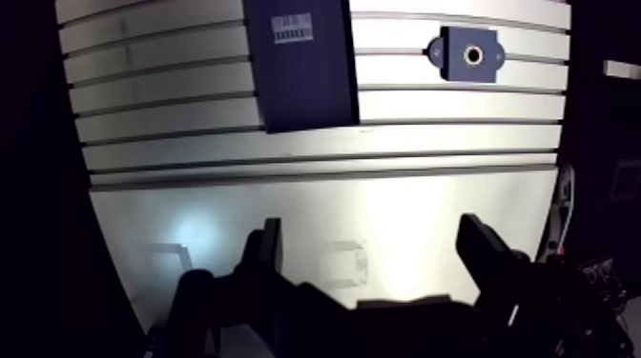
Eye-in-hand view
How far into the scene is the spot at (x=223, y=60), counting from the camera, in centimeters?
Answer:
47.1 centimeters
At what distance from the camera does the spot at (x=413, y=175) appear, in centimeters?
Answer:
52.7 centimeters
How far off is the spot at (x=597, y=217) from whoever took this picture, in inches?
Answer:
65.4 inches
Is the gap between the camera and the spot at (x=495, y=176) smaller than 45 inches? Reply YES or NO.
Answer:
YES
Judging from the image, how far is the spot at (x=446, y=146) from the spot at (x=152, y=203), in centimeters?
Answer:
46.4 centimeters
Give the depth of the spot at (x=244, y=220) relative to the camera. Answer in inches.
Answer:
22.1 inches
